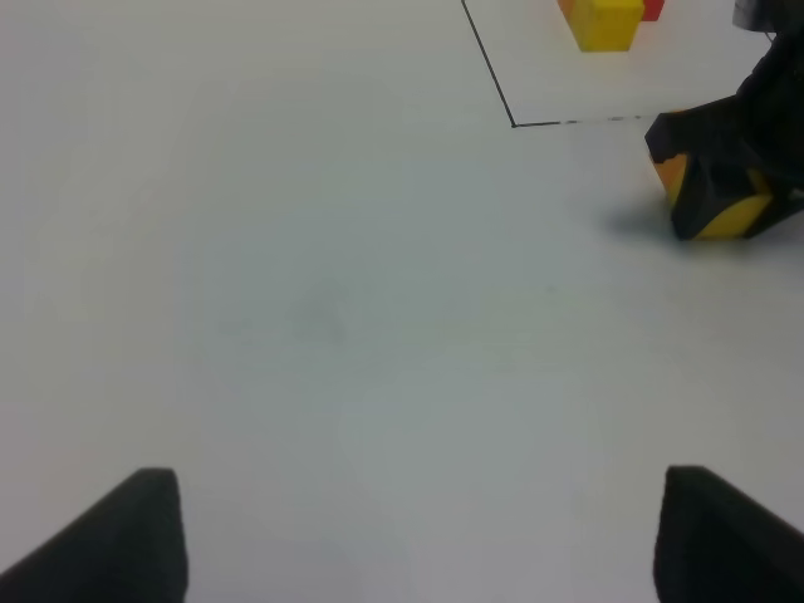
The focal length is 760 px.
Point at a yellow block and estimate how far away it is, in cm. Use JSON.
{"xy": [601, 24], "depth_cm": 58.6}
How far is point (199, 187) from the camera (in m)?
0.48
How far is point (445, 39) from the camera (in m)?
0.60
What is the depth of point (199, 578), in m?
0.33
